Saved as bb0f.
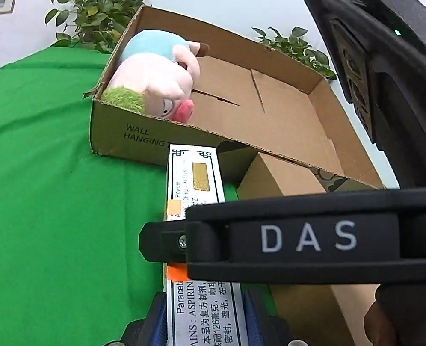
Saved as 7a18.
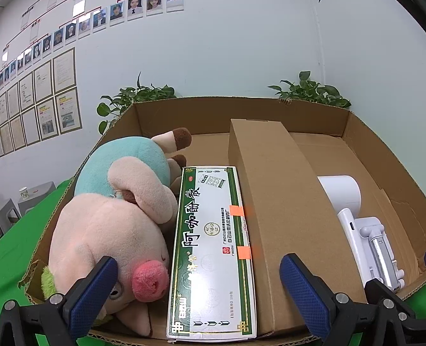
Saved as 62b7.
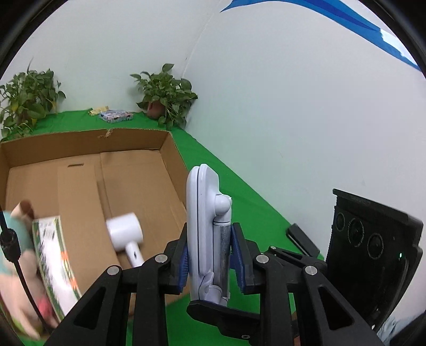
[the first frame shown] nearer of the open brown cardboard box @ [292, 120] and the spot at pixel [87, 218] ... The spot at pixel [87, 218].
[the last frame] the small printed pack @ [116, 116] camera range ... 78.7 centimetres.
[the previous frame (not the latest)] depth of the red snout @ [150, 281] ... 10.9 centimetres.
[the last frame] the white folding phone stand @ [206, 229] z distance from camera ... 10.2 centimetres.
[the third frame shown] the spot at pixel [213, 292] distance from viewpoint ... 10.3 centimetres.
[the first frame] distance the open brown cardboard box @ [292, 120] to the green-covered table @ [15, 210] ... 51.4 centimetres.
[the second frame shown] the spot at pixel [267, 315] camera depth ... 9.6 centimetres.
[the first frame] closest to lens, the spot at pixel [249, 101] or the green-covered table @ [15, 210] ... The green-covered table @ [15, 210].
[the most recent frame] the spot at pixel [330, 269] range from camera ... 11.5 centimetres.
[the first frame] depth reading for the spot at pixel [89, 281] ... 16.6 centimetres.
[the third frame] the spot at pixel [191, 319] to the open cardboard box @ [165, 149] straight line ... 42.4 centimetres.
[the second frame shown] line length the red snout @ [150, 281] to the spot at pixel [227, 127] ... 32.1 centimetres.
